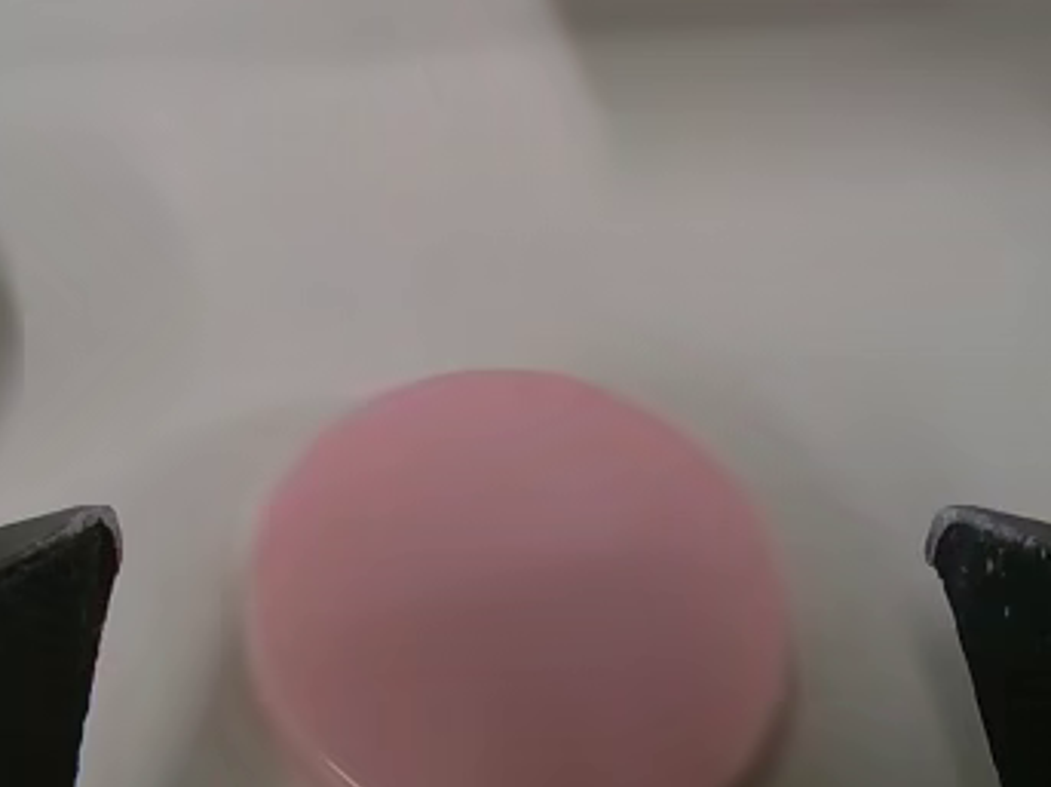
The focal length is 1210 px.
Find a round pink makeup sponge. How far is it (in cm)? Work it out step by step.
Position in the image: (516, 607)
Edges: (249, 633), (785, 633)
Size in pixels = 785 - 249 = 536 px
True size ≈ 5.1 cm
Depth = focal length * true size / size in pixels = 1210 * 5.1 / 536 = 11.5 cm
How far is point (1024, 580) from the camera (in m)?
0.088
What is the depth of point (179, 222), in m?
0.169
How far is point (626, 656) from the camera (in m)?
0.113
